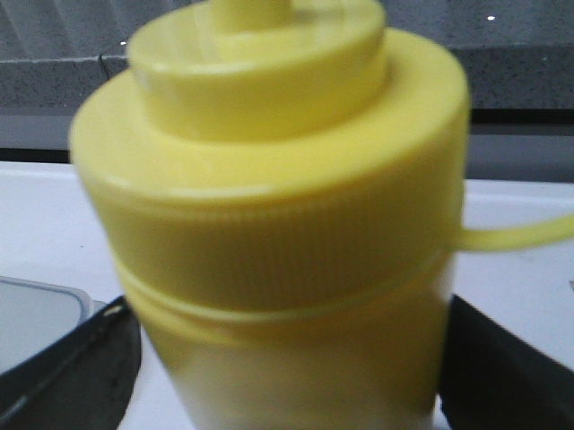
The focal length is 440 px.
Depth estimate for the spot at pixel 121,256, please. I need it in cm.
It's roughly 6.2 cm from the lens.

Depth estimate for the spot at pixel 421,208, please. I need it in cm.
It's roughly 7.2 cm from the lens.

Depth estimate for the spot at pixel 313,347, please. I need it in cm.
It's roughly 6.2 cm from the lens.

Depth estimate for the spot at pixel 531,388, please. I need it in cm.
It's roughly 7.3 cm from the lens.

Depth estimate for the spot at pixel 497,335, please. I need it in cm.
It's roughly 9.0 cm from the lens.

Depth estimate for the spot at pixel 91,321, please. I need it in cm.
It's roughly 9.6 cm from the lens.

